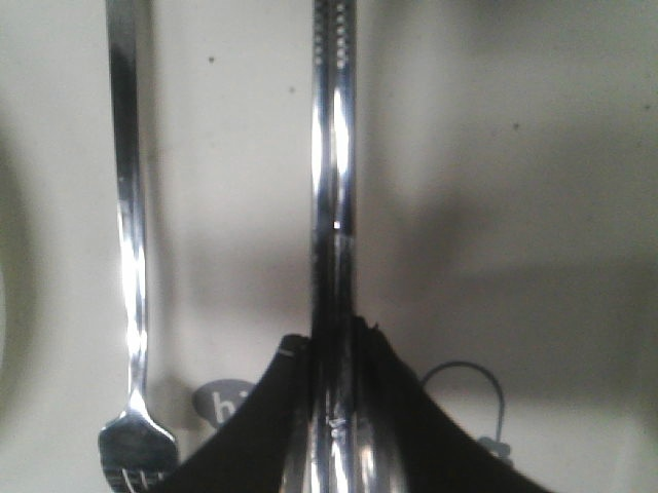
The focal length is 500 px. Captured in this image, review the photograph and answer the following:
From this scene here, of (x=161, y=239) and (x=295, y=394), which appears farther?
(x=161, y=239)

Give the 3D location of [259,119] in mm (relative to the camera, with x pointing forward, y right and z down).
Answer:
(132, -17, -30)

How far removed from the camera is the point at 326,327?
11.8 cm

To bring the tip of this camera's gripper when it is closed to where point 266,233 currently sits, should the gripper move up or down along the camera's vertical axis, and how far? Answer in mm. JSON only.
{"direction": "up", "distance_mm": 32}

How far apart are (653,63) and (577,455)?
0.10 m

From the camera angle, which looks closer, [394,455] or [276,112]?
[394,455]

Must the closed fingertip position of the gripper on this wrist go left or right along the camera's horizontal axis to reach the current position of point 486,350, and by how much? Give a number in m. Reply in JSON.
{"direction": "right", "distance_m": 0.040}

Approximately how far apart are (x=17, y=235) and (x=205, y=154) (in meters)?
0.06

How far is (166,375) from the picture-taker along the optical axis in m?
0.15

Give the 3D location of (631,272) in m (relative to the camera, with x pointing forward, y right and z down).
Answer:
(0.127, 0.076, 0.009)

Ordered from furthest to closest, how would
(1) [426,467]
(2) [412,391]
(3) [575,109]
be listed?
(3) [575,109]
(2) [412,391]
(1) [426,467]

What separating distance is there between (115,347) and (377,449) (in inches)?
3.86

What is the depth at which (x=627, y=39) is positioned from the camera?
11.6 cm

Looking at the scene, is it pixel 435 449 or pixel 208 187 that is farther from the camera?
pixel 208 187

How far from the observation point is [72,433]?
163 millimetres

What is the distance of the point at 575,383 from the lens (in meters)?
0.14

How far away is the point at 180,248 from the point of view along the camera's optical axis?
144mm

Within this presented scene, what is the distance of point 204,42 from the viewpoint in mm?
130

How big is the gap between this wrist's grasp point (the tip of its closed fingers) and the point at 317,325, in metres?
0.01

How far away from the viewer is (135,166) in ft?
0.46

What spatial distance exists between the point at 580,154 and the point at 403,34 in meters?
0.05

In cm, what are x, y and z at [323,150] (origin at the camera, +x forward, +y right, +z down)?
(12.8, -0.1, -2.1)

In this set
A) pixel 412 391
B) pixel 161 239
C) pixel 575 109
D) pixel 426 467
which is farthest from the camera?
pixel 161 239

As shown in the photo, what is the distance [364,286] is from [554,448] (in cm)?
6.8

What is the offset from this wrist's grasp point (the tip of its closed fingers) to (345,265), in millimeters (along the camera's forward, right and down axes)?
(7, 2, -24)

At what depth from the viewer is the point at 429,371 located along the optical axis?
5.54 inches

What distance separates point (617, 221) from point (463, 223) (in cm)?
3.6
